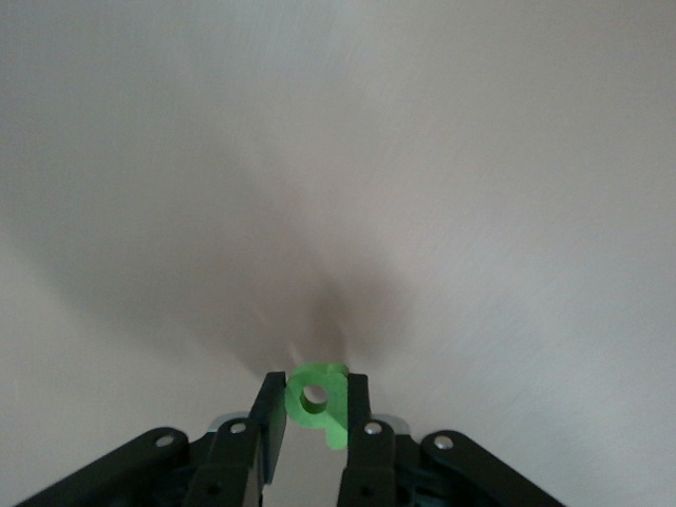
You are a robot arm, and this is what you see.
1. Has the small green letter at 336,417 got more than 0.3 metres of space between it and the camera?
Nope.
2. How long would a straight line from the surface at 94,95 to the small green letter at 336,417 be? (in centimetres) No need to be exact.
The small green letter at 336,417 lies at a distance from the surface at 94,95 of about 15 centimetres.
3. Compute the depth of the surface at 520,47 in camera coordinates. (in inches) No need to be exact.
The surface at 520,47 appears at a camera distance of 6 inches.
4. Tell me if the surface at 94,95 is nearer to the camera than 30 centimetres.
Yep.
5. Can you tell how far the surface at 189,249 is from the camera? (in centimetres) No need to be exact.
Along the camera's viewing axis, the surface at 189,249 is 17 centimetres out.
